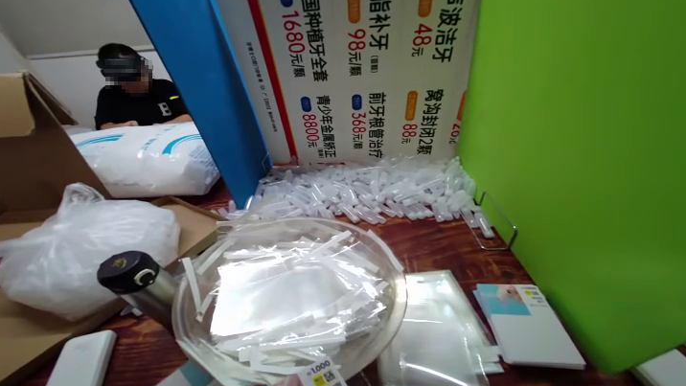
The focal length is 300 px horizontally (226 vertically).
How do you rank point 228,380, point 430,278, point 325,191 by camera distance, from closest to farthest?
point 228,380 < point 430,278 < point 325,191

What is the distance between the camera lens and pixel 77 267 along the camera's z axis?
0.47m

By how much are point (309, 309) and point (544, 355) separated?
0.31 m

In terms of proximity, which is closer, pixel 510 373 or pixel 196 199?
pixel 510 373

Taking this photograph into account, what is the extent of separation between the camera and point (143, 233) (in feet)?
1.73

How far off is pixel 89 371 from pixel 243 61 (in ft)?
2.54

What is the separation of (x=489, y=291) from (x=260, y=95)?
705 mm

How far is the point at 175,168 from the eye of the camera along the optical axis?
2.330 feet

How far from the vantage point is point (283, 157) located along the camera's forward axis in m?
0.88

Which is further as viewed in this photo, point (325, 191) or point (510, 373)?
point (325, 191)

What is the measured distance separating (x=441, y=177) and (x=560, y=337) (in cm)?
44.7

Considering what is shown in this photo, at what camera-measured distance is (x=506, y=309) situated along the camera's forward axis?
1.549 feet

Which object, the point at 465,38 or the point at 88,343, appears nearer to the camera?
the point at 88,343

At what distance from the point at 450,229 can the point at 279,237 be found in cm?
36.1

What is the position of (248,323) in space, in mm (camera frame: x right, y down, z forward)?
(-130, 235, 407)

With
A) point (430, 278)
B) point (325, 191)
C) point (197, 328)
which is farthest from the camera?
point (325, 191)

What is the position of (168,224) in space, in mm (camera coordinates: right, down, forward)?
(-368, 86, 604)

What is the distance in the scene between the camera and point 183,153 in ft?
2.38

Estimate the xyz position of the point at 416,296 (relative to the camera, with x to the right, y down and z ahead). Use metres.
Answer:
(0.121, 0.231, 0.536)

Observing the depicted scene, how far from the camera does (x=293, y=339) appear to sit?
1.272 feet

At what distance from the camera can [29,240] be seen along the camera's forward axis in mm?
496

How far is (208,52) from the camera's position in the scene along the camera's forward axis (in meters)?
0.54

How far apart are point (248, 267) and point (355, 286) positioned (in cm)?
18.5
